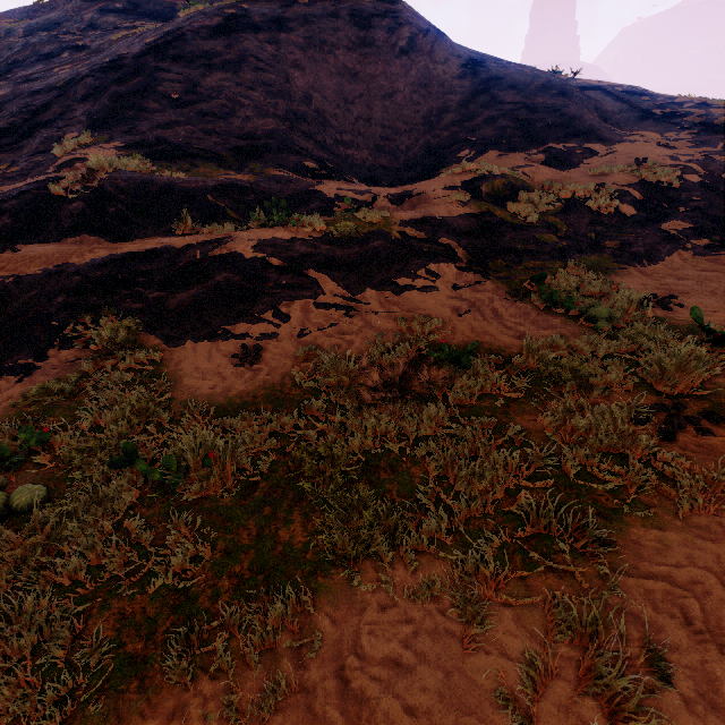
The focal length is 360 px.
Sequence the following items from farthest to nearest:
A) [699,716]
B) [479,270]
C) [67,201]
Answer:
[67,201], [479,270], [699,716]

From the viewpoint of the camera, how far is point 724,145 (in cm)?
1284

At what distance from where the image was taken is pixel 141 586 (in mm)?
2328

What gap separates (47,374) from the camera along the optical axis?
483 centimetres

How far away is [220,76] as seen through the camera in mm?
11742

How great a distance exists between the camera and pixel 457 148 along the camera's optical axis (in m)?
13.7

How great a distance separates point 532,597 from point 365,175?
13.4 metres

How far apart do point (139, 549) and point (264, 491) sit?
3.03 feet

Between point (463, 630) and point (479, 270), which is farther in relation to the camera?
point (479, 270)

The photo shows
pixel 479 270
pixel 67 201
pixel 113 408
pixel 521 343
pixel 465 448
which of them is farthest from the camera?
pixel 67 201

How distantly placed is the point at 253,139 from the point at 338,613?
12.4 metres

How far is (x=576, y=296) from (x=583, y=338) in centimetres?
177

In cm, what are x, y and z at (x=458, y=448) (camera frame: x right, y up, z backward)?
(85, -76, -320)

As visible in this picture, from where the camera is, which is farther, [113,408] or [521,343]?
[521,343]

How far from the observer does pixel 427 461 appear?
10.2 feet

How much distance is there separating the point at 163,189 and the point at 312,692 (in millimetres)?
9302

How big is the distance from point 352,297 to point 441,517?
4.25m

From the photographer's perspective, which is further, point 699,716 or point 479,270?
point 479,270

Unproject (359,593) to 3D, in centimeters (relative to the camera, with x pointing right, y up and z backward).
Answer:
(-2, -137, -216)

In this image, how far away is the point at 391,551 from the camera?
238 centimetres

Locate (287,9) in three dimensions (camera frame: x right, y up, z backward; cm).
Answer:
(-291, 1363, -1400)

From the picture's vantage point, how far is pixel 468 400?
3980mm

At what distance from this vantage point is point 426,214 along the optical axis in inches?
318
